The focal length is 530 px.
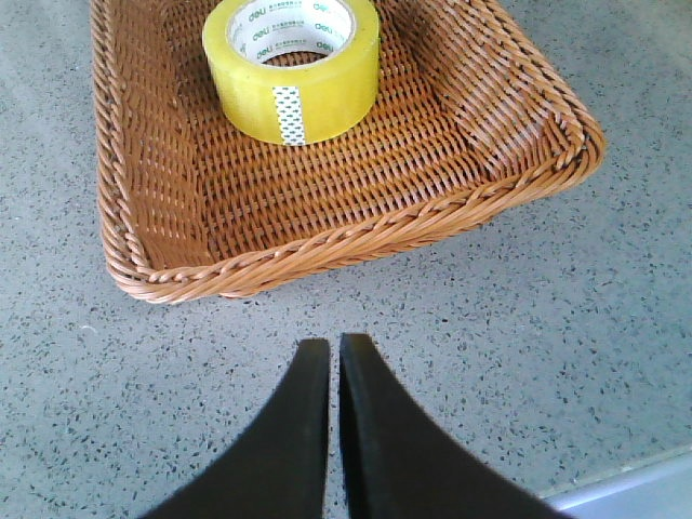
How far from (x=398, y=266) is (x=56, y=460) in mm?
195

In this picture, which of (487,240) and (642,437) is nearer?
(642,437)

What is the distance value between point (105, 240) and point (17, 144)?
190 millimetres

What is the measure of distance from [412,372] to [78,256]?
206 mm

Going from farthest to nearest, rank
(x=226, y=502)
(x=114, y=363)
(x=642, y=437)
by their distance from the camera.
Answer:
1. (x=114, y=363)
2. (x=642, y=437)
3. (x=226, y=502)

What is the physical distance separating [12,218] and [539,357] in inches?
12.63

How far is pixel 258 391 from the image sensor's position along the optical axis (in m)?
0.265

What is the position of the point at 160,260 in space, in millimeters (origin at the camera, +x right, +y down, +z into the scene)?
(-85, 11, 244)

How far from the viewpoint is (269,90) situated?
304 millimetres

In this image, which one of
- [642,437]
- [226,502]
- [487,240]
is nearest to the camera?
[226,502]

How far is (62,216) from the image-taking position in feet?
1.094

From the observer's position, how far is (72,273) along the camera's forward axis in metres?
0.310

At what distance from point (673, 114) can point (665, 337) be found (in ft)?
0.545

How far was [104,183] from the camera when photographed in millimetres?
257

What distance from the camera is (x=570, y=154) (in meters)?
0.253

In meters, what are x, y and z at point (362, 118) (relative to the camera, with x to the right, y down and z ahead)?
(0.011, -0.078, 0.354)

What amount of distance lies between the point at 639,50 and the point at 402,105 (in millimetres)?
187

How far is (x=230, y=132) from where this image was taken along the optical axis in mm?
351

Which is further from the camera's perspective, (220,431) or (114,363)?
(114,363)

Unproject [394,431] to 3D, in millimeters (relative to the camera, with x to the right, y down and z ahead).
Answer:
(7, 27, 74)

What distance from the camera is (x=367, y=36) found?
1.059 ft

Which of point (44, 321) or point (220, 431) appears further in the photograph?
point (44, 321)

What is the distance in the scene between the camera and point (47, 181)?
351 millimetres
